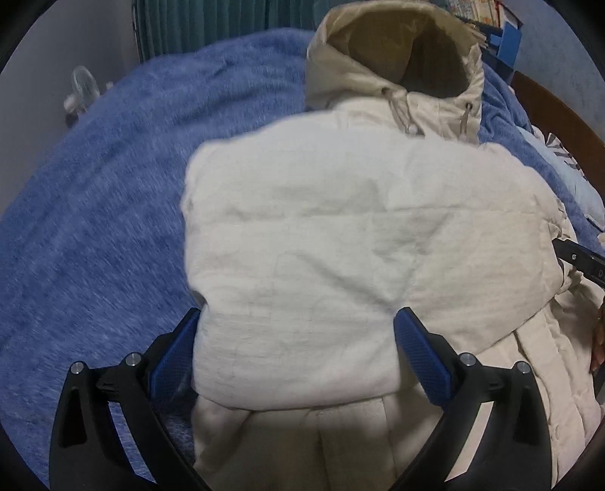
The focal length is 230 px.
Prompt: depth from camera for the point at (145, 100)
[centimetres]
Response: It's 36.5 cm away.

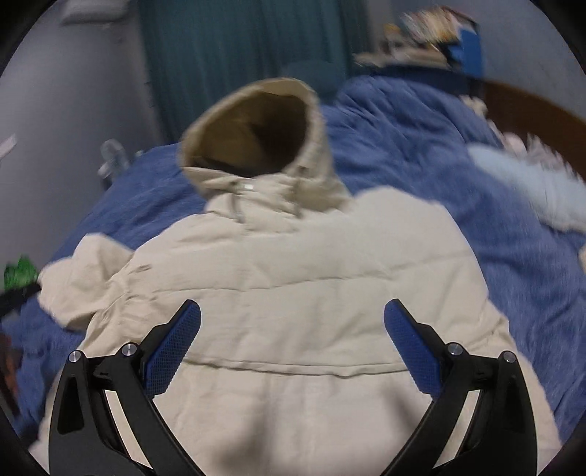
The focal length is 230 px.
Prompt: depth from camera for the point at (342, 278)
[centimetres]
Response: It's 25.1 cm away.

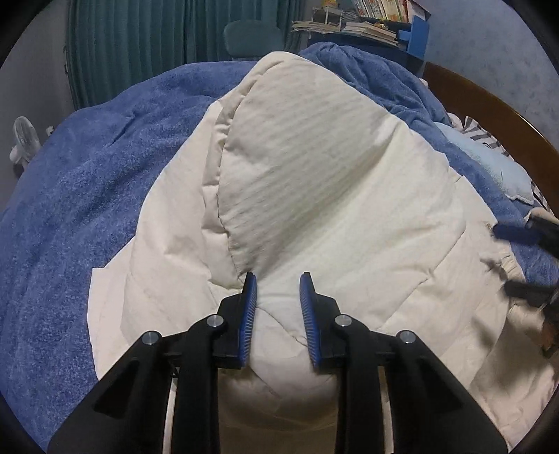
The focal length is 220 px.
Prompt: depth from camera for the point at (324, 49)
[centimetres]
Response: It's 57.1 cm away.

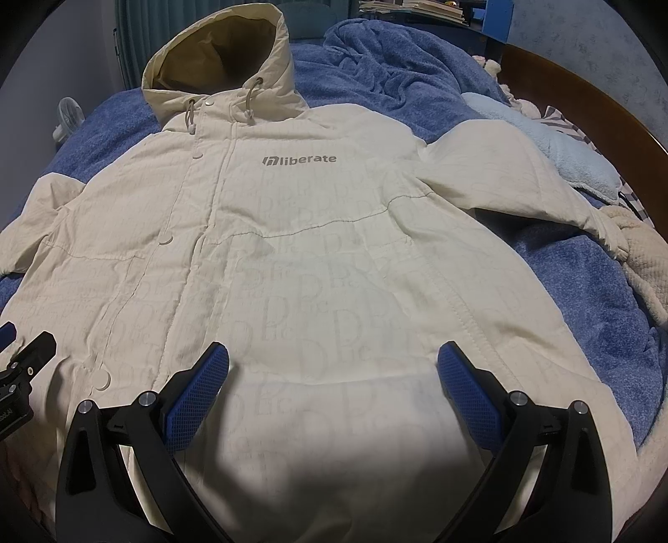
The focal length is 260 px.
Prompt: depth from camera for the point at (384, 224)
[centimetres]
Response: It's 21.1 cm away.

